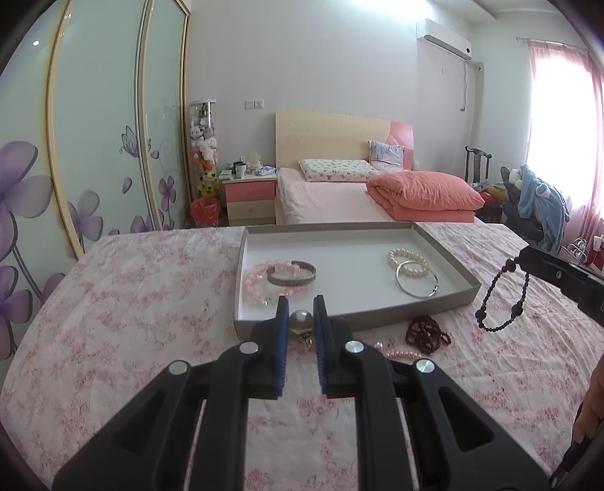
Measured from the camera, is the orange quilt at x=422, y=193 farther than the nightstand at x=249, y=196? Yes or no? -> no
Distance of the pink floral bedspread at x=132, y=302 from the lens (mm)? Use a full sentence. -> Looking through the camera, the pink floral bedspread at x=132, y=302 is about 253 mm away.
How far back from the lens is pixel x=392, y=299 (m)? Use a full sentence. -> Along the camera's viewing axis, pixel x=392, y=299 is 0.284 m out.
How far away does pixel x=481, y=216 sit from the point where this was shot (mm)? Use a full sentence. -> The estimated depth of pixel x=481, y=216 from the camera is 1773 mm.
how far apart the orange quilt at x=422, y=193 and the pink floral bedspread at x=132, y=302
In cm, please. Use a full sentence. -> The distance from the orange quilt at x=422, y=193 to the pink floral bedspread at x=132, y=302 is 134.7 cm.
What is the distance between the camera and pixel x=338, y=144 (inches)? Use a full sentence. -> The depth of pixel x=338, y=144 is 82.5 in.
